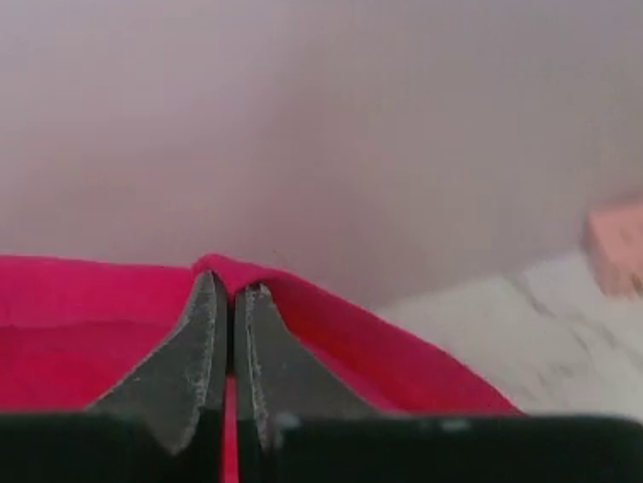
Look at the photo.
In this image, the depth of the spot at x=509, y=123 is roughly 21.6 in.
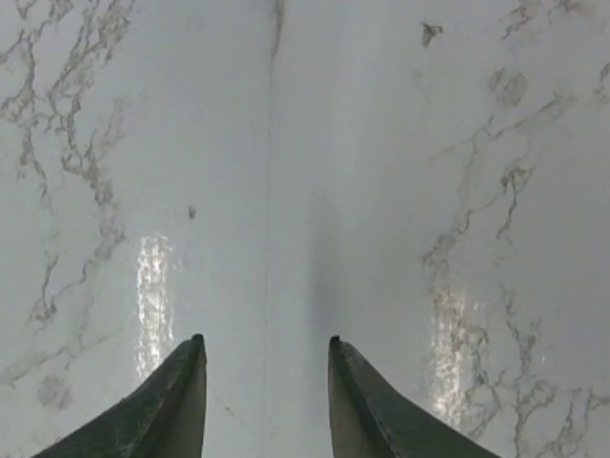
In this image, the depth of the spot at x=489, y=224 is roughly 8.8 in.
